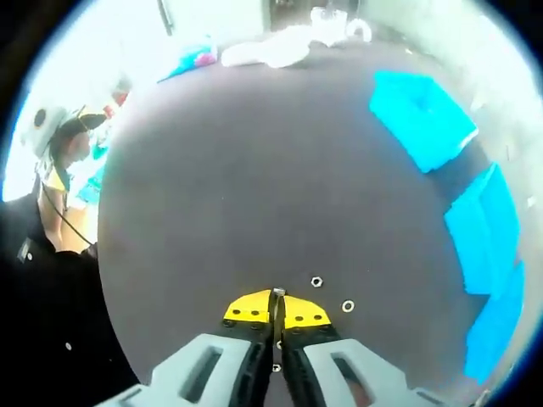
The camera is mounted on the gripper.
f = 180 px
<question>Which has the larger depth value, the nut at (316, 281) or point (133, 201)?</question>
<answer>Point (133, 201).</answer>
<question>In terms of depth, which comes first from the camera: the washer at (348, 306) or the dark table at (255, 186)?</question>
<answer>The washer.</answer>
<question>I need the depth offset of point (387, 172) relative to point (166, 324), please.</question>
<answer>4.2 centimetres.</answer>
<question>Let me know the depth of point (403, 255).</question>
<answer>12.6 centimetres.</answer>
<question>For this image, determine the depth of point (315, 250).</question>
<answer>13.1 centimetres.</answer>
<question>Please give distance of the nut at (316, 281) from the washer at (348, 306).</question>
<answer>3.3 centimetres.</answer>
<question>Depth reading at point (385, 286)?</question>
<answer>11.9 centimetres.</answer>
